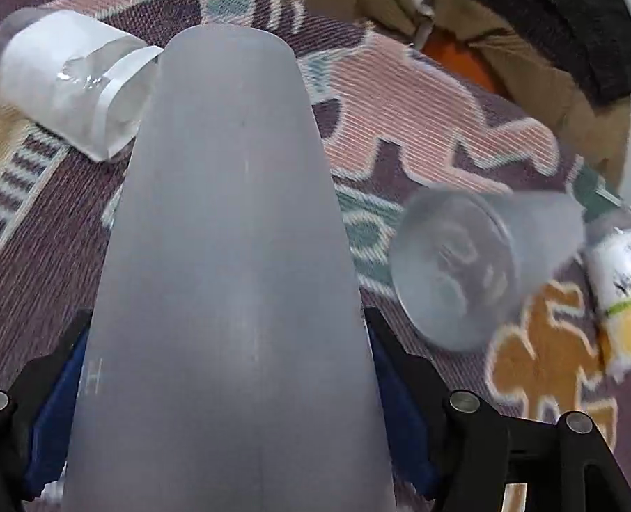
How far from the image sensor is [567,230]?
259mm

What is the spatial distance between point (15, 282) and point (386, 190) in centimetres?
23.2

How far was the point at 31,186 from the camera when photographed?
0.654 ft

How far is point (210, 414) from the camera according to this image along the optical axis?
0.072 meters

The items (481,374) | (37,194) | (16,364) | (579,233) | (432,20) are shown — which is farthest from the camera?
(432,20)

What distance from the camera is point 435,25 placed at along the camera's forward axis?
0.478 meters

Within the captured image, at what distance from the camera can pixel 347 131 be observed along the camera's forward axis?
294mm

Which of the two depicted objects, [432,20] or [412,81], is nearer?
[412,81]

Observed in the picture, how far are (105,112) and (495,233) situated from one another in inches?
7.58

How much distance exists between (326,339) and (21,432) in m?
0.064

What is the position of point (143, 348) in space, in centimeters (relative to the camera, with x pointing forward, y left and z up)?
(7.8, 3.3, -1.9)

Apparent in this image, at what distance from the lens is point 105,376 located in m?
0.076

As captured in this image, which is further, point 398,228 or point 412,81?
point 412,81

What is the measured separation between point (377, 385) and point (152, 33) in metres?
0.294

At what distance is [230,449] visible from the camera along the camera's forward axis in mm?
69

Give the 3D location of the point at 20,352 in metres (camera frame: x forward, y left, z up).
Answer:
(0.167, 0.137, -0.051)

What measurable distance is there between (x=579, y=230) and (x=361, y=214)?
0.553ft

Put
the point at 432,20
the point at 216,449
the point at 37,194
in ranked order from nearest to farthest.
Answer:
the point at 216,449
the point at 37,194
the point at 432,20

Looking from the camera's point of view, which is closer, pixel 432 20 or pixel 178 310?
pixel 178 310

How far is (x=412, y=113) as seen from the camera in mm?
314

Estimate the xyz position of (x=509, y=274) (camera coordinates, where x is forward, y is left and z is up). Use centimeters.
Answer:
(18.9, -9.2, -1.1)

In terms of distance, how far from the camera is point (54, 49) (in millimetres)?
168

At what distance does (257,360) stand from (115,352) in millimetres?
29
